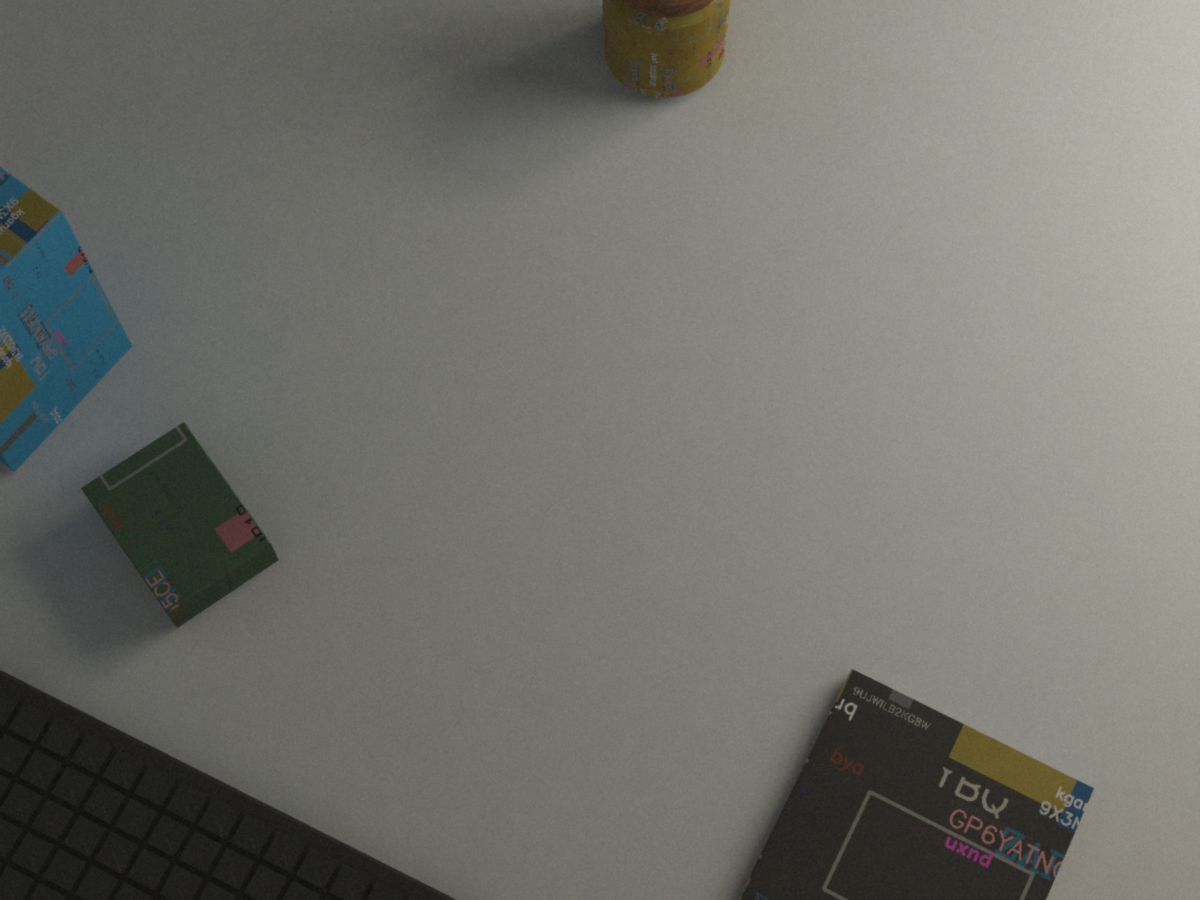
For this image, determine the depth of the box at [180, 524].
(A) 2045 mm
(B) 1050 mm
(C) 539 mm
(D) 277 mm
(B)
Along the viewing direction, how far away is point [143, 827]?
(A) 261 mm
(B) 1000 mm
(C) 511 mm
(B)
Camera-to-point [75, 206] range?
(A) 727 mm
(B) 1154 mm
(B)
For this image, determine the depth of point [956, 873].
(A) 491 mm
(B) 996 mm
(C) 699 mm
(D) 1418 mm
(B)
How far away does point [92, 255] sit from the point where this was shot?
(A) 560 mm
(B) 1142 mm
(B)
